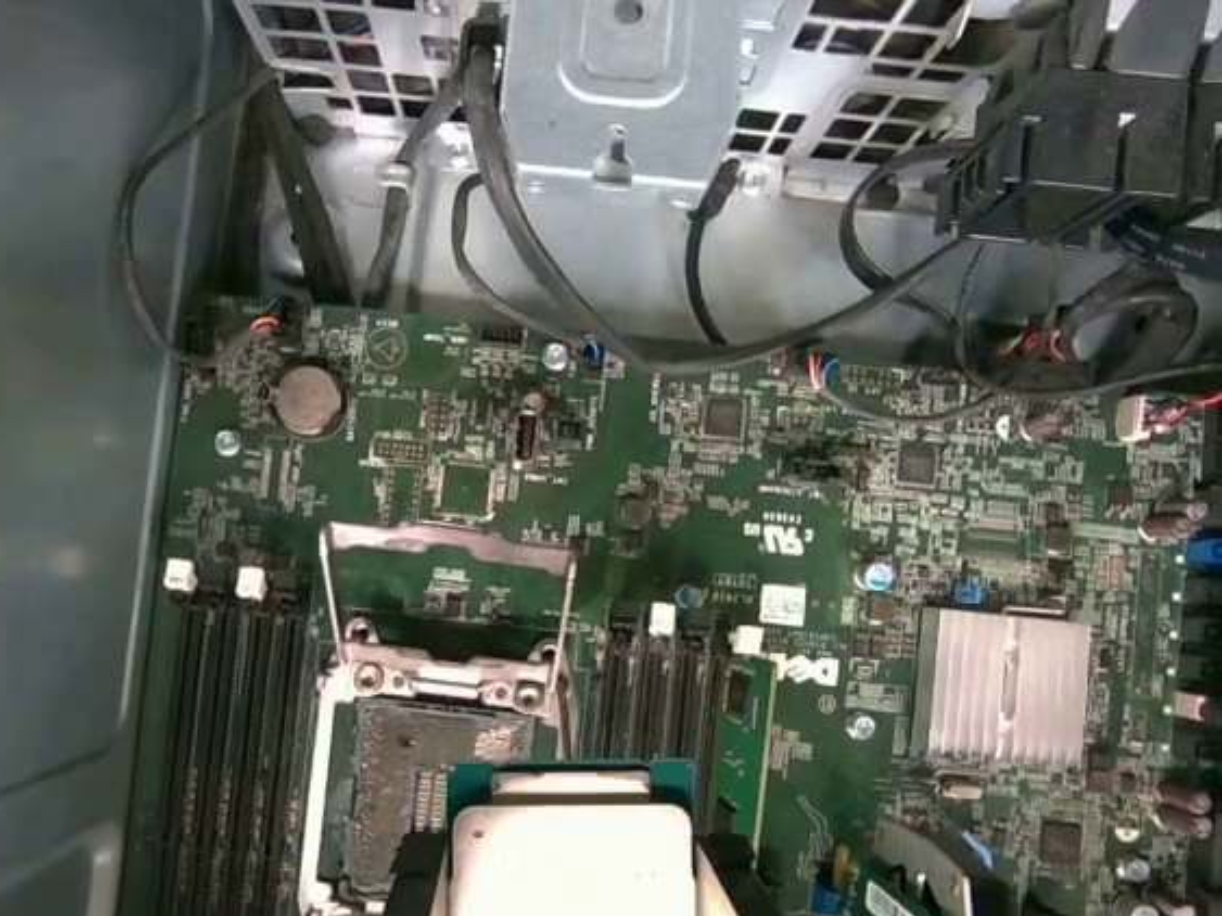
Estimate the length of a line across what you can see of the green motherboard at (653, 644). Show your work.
Real size ≈ 30.1 cm
Edges: (152, 628), (1173, 661)
Size in pixels = √((1173 - 152)² + (661 - 628)²) = 1022 px
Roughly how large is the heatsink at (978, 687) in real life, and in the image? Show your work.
Real size ≈ 4.6 cm
Edges: (917, 682), (1086, 697)
Size in pixels = √((1086 - 917)² + (697 - 682)²) = 170 px
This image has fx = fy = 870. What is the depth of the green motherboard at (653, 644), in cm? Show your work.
Depth = focal length · real size / size in pixels = 870 · 30.1 / 1022 = 25.6 cm
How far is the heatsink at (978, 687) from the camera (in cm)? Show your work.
Depth = focal length · real size / size in pixels = 870 · 4.6 / 170 = 23.5 cm
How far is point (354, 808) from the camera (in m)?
0.25
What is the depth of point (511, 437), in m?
0.26
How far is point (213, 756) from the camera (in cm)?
25.0
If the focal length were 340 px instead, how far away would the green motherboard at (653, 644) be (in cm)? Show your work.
Depth = focal length · real size / size in pixels = 340 · 30.1 / 1022 = 10.0 cm
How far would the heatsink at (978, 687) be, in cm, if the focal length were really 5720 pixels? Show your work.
Depth = focal length · real size / size in pixels = 5720 · 4.6 / 170 = 154.8 cm
